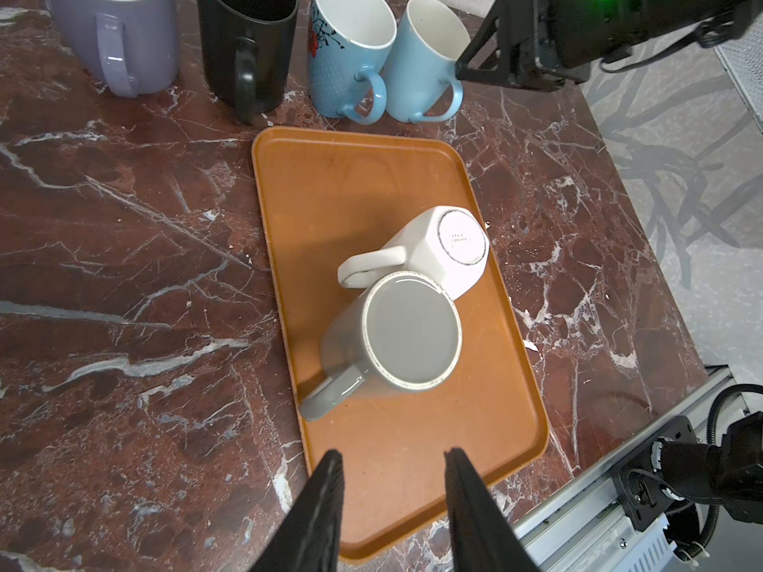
First claim: the blue cup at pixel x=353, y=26 is nearer the camera than the lilac mug at pixel x=121, y=36. Second claim: the lilac mug at pixel x=121, y=36 is nearer the camera than the blue cup. Which is true, the first claim or the second claim?
the second claim
If something were placed exactly halfway between the blue cup and the lilac mug at pixel x=121, y=36, would it appear to the right of the blue cup?
no
If someone viewed this photo upside down, would the grey mug at pixel x=391, y=342 look higher than the blue cup to them?
yes
Answer false or true: the white mug at pixel x=439, y=247 is to the right of the lilac mug at pixel x=121, y=36.
true
Which is nearer to bumping into the bottom border of the picture: the white mug at pixel x=439, y=247 or the blue cup?
the white mug
